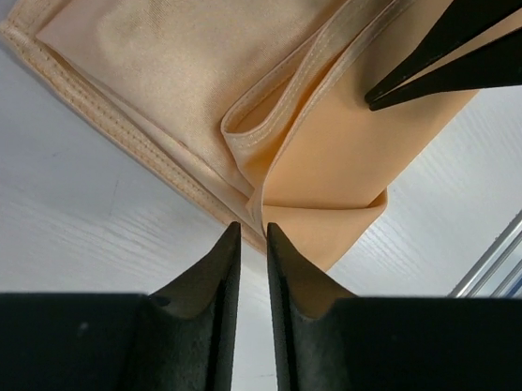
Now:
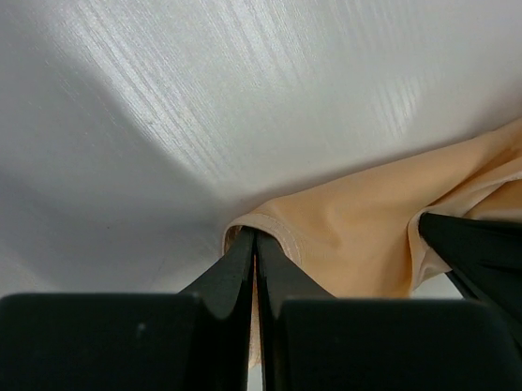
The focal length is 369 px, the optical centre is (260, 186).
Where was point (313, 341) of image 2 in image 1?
on the gripper
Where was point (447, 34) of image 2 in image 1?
out of view
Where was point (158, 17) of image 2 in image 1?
out of view
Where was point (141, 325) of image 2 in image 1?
on the gripper
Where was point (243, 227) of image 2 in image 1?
on the gripper
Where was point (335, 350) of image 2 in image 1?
on the gripper
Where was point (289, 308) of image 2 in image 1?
on the gripper
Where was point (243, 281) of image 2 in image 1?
on the gripper
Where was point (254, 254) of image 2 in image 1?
on the gripper
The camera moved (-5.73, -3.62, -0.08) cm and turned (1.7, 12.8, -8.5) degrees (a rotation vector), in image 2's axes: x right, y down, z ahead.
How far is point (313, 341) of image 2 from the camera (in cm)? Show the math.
Same point in image 1: it moves with the camera, so can't triangulate
Estimated depth ~ 3.2 cm
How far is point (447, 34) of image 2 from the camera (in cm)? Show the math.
Same point in image 1: out of view, so can't triangulate
Estimated depth ~ 17.3 cm
